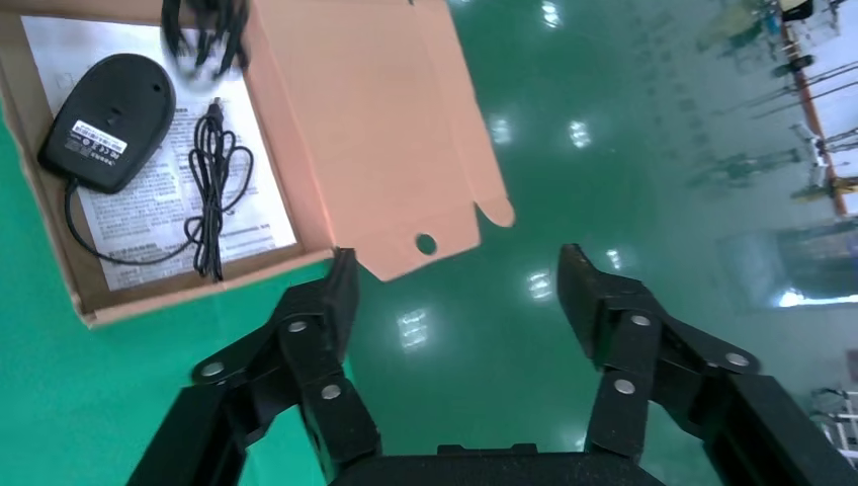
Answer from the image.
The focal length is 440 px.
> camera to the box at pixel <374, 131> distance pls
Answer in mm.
422
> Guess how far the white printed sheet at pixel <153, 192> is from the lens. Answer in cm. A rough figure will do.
34
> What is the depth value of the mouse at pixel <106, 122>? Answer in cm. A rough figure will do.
31
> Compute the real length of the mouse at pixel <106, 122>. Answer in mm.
108
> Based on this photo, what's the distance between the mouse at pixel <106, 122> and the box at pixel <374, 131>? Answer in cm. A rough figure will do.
21
